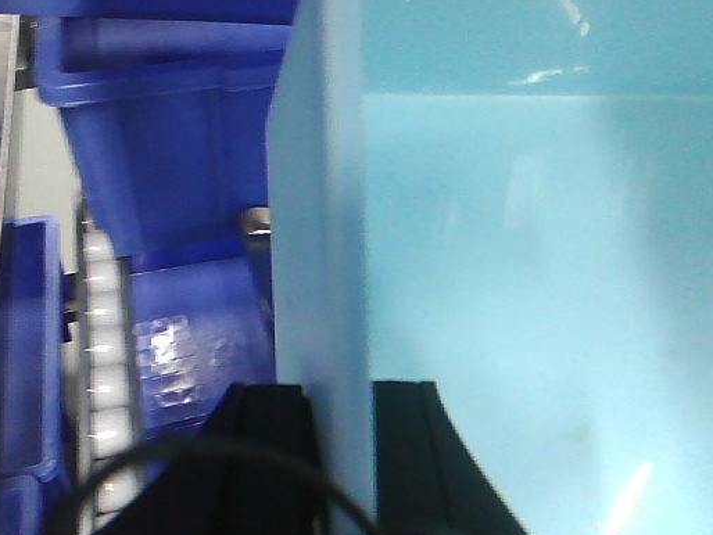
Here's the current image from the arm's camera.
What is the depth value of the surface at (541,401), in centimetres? ~21.3 cm
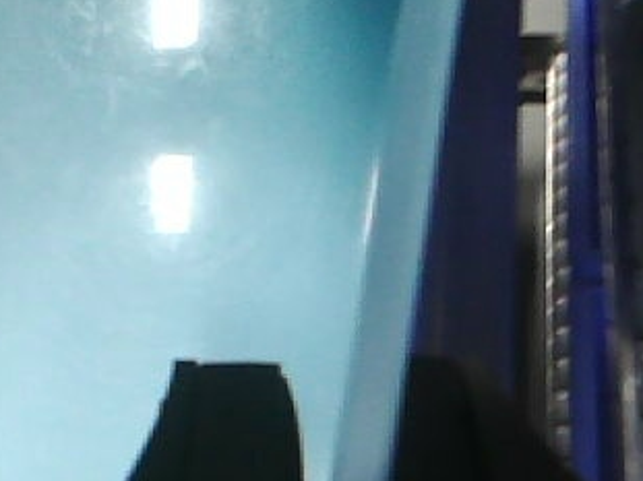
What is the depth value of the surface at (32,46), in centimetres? ~23.2 cm
